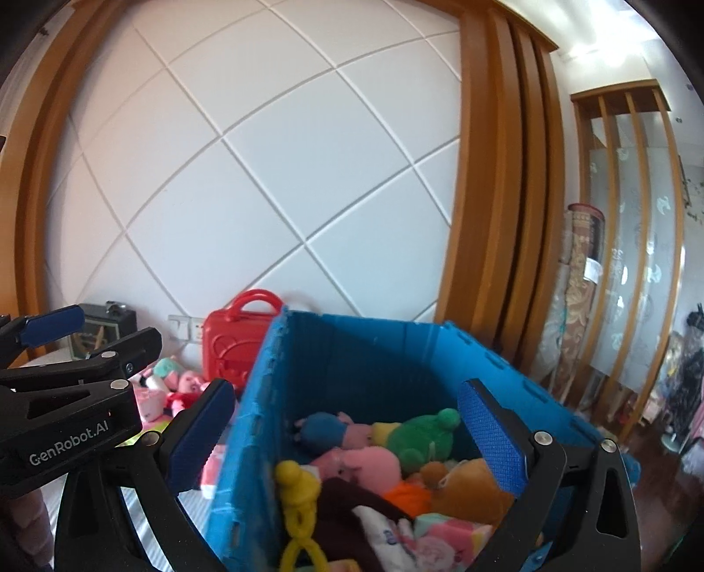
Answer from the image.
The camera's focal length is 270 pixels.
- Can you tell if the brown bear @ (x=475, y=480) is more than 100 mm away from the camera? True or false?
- True.
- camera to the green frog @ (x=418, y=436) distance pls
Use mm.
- 366 mm.
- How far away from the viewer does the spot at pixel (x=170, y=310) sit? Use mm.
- 703 mm.
